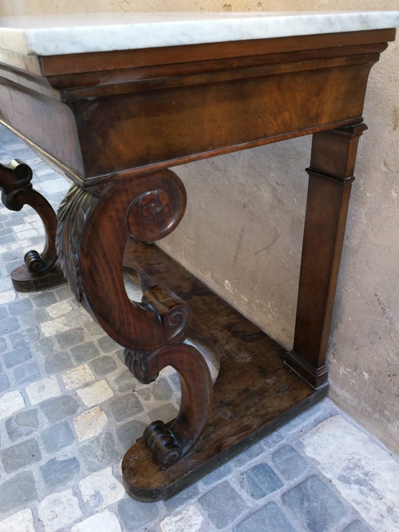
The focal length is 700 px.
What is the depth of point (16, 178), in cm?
252.9
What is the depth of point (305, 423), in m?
1.945
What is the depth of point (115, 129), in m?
1.244
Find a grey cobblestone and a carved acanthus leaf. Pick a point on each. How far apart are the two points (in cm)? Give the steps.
Grey cobblestone: pixel (223, 505), depth ≈ 172.0 cm
Carved acanthus leaf: pixel (72, 233), depth ≈ 133.2 cm
Gap in the image plane ≈ 71.4 cm
Depth gap = 172.0 - 133.2 = 38.8 cm
Straight-line distance = √(gap in the image plane² + depth gap²) = √(71.4² + 38.8²) = 81.3 cm
